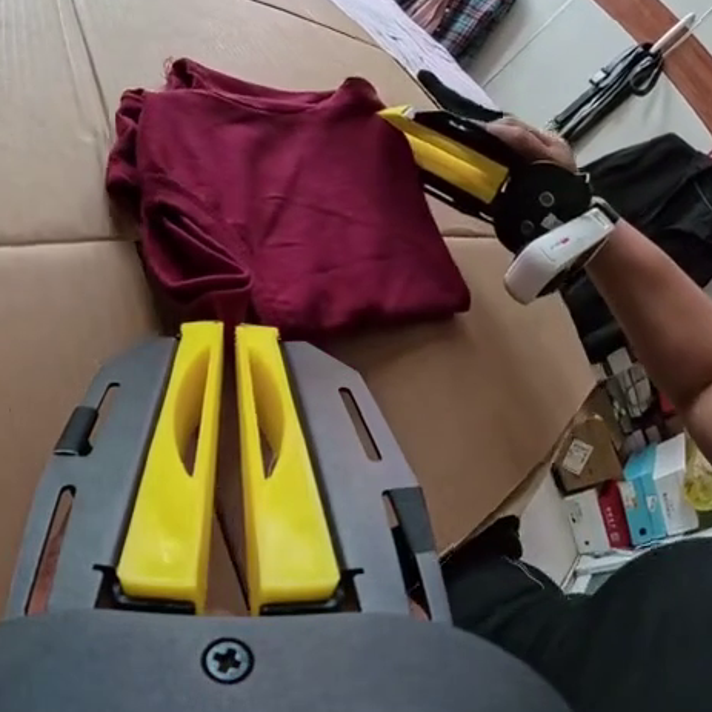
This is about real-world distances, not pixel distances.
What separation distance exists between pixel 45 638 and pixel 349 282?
1.078 feet

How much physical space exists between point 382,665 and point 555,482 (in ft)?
7.890

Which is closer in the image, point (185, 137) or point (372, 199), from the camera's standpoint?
point (185, 137)

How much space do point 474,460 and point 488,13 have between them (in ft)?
8.910

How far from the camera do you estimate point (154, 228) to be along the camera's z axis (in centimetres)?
25.0

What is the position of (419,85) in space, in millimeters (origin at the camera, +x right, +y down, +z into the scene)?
(187, -626, 929)

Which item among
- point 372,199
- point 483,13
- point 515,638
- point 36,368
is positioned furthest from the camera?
point 483,13

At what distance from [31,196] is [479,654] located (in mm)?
320

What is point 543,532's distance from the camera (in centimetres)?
190.9

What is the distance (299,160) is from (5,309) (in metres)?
0.282

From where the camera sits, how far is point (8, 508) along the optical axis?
6.09 inches

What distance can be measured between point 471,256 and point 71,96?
0.527 meters

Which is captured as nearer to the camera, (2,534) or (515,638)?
(2,534)

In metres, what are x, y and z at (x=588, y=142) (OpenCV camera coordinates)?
(1.354, -1.099, 2.122)

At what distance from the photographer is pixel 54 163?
0.240 m

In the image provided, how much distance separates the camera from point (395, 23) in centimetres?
144.2

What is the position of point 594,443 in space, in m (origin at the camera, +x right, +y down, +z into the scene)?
(1.217, 0.434, 2.069)

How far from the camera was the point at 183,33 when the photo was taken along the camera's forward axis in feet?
1.427

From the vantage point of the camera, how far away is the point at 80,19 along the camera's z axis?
32.7 cm

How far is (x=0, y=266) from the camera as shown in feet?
0.624

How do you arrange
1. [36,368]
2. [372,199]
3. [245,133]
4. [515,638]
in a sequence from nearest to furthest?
[36,368]
[515,638]
[245,133]
[372,199]

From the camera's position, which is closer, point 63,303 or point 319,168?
point 63,303

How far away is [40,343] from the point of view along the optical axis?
19.4 cm
